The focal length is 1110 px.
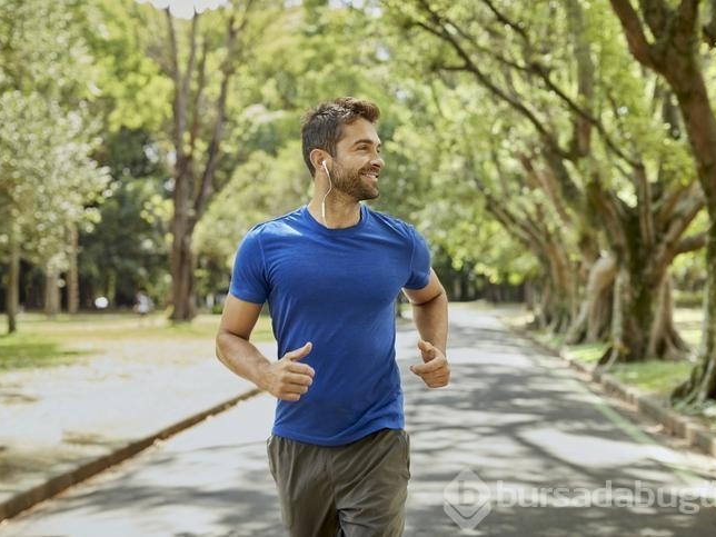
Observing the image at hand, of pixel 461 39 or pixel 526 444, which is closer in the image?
pixel 526 444

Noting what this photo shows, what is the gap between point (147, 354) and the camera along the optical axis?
939 inches

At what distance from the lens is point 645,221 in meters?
21.1

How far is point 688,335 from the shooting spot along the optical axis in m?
34.2

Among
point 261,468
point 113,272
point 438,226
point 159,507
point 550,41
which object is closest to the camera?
point 159,507

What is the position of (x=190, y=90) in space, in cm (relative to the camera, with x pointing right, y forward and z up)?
(-628, 4175, 668)

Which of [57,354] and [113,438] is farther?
[57,354]

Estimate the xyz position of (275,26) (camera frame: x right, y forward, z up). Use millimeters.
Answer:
(-2788, 37474, 8157)

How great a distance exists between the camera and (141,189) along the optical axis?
6675 centimetres

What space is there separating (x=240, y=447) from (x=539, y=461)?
2873mm

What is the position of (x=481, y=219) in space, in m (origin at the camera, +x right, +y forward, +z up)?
(5.18, 46.65, 2.05)

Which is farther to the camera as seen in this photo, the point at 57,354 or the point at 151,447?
the point at 57,354

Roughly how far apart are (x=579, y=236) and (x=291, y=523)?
2628 centimetres

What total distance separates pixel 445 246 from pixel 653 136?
37.2m

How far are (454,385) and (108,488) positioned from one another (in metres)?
9.51

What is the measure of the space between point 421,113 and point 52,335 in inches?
526

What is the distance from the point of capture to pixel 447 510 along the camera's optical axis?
749 cm

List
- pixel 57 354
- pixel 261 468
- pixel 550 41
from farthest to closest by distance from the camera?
pixel 57 354, pixel 550 41, pixel 261 468

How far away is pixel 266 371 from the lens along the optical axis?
10.2 ft

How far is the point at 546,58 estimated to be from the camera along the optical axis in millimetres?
20645

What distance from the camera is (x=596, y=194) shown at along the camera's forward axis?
21.0m

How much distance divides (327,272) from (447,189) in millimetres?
35732

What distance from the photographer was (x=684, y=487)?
844cm
